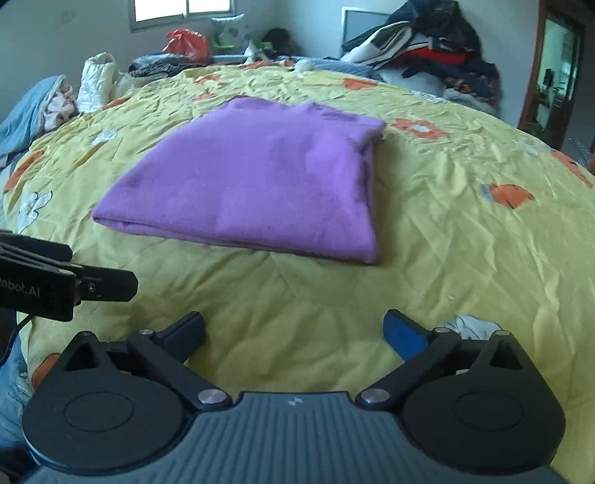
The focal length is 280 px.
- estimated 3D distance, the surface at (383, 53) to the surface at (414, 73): 0.27 meters
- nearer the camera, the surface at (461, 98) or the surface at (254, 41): The surface at (461, 98)
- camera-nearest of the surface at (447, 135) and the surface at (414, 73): The surface at (447, 135)
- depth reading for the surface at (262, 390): 0.12 meters
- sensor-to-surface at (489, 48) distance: 1.34 meters
